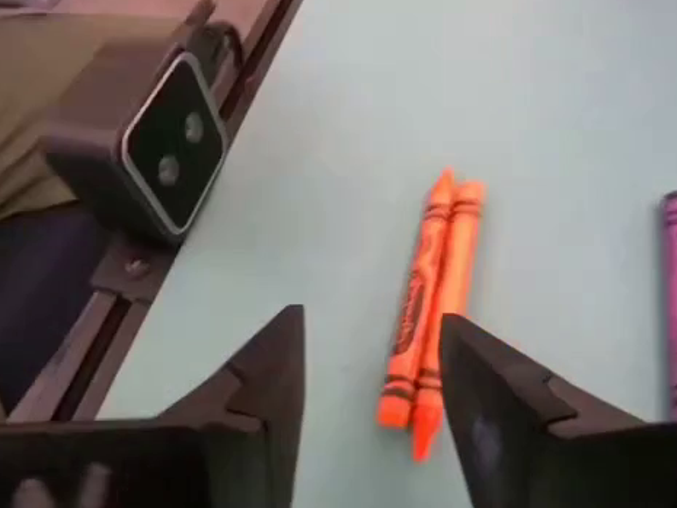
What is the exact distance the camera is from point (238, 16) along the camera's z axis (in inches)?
8.73

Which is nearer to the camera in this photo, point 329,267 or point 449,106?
point 329,267

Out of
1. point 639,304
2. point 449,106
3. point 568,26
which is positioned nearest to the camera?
point 639,304

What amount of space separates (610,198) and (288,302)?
0.117 m

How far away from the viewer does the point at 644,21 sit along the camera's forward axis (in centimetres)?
21.5

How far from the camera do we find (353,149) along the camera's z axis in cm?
17.9

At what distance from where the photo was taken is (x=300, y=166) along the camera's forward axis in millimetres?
175

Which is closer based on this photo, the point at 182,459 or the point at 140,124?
the point at 182,459

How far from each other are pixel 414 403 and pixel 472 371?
4.4 centimetres

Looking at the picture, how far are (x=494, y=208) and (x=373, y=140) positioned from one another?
52mm

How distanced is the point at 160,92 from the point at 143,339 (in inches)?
2.83

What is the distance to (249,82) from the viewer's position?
0.654 ft

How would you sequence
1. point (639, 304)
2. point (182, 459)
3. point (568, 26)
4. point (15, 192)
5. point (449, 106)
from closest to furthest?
point (182, 459) → point (639, 304) → point (449, 106) → point (568, 26) → point (15, 192)

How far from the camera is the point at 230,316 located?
5.69 inches

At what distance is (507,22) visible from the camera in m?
0.218

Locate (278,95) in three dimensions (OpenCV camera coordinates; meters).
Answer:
(-0.025, -0.066, 0.195)

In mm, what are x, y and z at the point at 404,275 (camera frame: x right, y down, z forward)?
(21, 7, 151)

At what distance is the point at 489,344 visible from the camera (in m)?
0.086

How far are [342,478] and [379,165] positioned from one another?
0.107 m

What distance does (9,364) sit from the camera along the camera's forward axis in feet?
1.458

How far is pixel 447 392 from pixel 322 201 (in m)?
0.090

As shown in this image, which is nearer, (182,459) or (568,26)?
(182,459)

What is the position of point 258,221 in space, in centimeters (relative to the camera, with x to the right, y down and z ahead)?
(-2.8, -1.1, 16.2)
